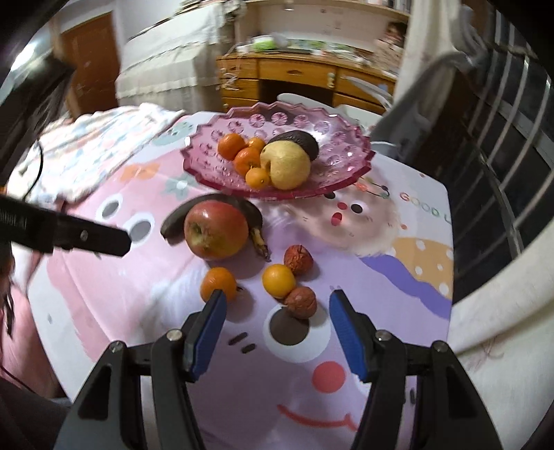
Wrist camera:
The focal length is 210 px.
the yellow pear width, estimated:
5.5 cm
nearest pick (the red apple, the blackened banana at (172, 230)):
the red apple
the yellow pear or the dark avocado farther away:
the dark avocado
